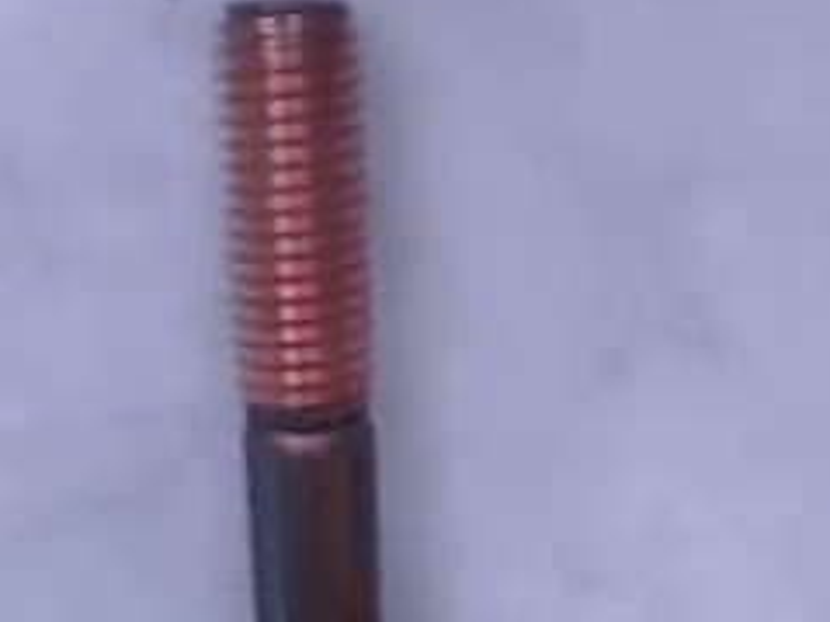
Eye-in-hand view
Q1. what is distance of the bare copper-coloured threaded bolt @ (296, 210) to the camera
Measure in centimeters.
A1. ~11.6 centimeters.

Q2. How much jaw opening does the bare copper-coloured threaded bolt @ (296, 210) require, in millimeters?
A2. ~10 millimeters.

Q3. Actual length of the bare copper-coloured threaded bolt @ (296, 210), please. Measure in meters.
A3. ~0.031 meters.

